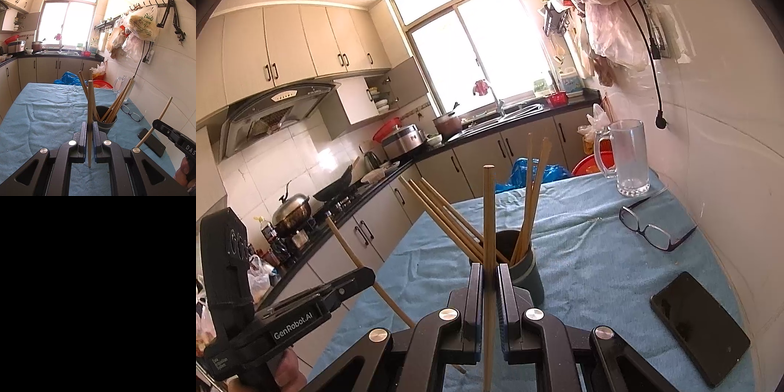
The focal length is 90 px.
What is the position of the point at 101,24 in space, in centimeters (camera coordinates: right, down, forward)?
(8.0, -121.3, 117.1)

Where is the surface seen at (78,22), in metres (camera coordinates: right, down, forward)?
(-0.358, -1.569, 1.433)

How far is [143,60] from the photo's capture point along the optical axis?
632 mm

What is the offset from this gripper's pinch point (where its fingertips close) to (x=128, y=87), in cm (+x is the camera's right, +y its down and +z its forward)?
(10.9, -7.3, 15.7)

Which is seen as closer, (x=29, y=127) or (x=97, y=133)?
(x=97, y=133)

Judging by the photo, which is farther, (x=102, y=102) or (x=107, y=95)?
(x=107, y=95)

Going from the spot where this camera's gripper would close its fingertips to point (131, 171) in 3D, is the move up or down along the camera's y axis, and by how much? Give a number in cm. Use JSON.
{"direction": "down", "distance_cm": 1.9}

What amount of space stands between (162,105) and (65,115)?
575 mm

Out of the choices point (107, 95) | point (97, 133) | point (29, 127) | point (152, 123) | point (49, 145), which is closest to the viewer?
point (97, 133)

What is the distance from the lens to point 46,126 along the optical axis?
286mm

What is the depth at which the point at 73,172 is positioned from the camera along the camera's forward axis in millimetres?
183

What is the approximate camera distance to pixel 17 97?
0.343 meters

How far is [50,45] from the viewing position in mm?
1536

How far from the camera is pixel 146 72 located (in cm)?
63.8

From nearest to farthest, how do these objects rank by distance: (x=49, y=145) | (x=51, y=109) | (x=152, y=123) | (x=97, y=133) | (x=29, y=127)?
1. (x=97, y=133)
2. (x=152, y=123)
3. (x=49, y=145)
4. (x=29, y=127)
5. (x=51, y=109)

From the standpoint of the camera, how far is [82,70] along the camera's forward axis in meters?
1.444

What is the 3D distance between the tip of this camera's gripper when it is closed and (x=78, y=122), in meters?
0.236

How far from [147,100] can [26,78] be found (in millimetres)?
1691

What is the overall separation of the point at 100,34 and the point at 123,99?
5.686 ft

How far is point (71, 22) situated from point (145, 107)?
199.9cm

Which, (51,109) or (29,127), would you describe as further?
(51,109)

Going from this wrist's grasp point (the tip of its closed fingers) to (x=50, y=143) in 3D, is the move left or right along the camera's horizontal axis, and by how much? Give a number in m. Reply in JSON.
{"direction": "left", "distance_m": 0.132}

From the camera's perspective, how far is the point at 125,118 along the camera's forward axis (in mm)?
443

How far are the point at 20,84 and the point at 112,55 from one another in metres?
1.565

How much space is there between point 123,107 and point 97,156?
0.481m

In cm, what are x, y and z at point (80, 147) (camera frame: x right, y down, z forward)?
(-1.5, 4.4, 7.3)

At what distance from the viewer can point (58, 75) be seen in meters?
1.362
